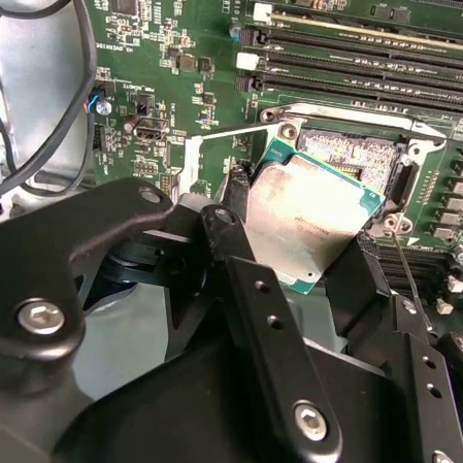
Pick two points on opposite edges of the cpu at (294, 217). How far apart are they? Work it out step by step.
Actual span: about 4.1 cm
Edges: (248, 191), (346, 246)
Span in pixels = sqrt((346 - 248)^2 + (246 - 191)^2) = 112 px
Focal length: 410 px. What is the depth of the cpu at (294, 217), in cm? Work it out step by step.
Depth = focal length * actual span / span in pixels = 410 * 4.1 / 112 = 15.0 cm
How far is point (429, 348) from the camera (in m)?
0.098
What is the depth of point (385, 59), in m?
0.198
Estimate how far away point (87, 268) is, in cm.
8.7
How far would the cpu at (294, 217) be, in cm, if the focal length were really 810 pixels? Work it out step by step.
Depth = focal length * actual span / span in pixels = 810 * 4.1 / 112 = 29.7 cm
